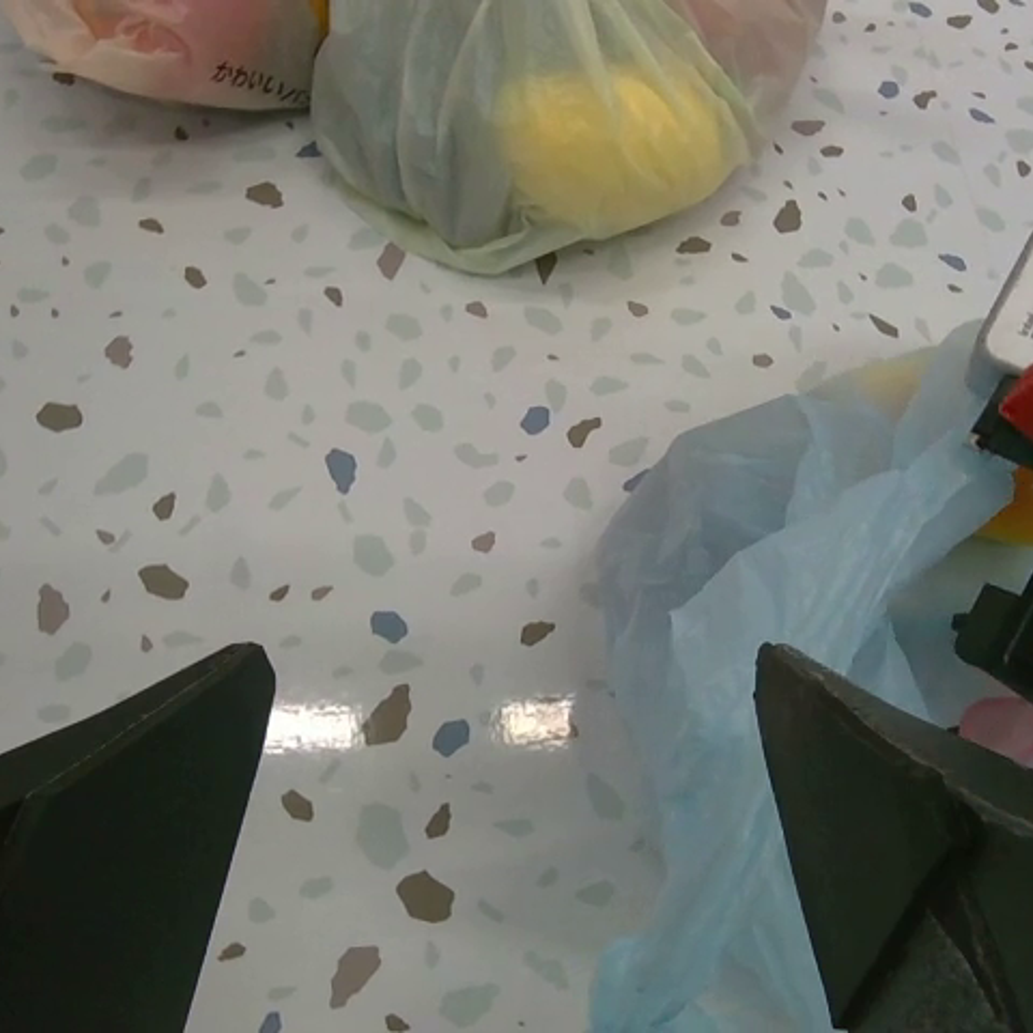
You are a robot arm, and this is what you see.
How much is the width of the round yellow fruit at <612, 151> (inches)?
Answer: 2.5 inches
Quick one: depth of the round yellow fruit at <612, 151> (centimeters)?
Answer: 34.1 centimeters
